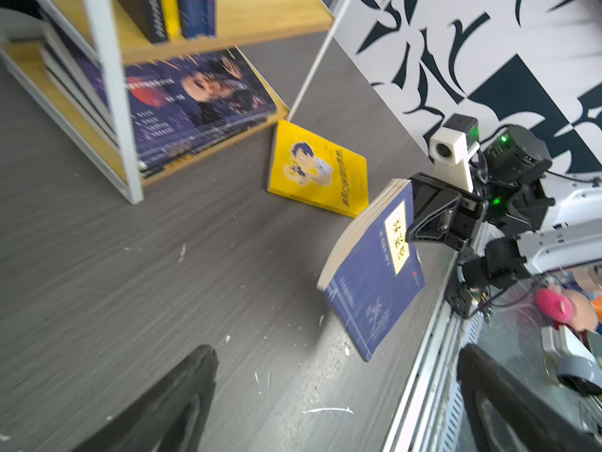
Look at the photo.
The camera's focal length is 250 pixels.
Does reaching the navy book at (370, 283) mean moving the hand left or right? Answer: Right.
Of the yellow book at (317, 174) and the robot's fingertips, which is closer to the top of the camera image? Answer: The yellow book at (317, 174).
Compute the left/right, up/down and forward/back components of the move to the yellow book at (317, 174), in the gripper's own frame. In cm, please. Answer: Left: 2.9 cm, then down: 6.2 cm, then forward: 40.1 cm.
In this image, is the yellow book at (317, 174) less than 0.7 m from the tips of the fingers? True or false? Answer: True.
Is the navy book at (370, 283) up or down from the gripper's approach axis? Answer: Down.
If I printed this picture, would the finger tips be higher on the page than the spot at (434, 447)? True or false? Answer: True.
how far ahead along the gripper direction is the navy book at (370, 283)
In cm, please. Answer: Around 14.1 cm.
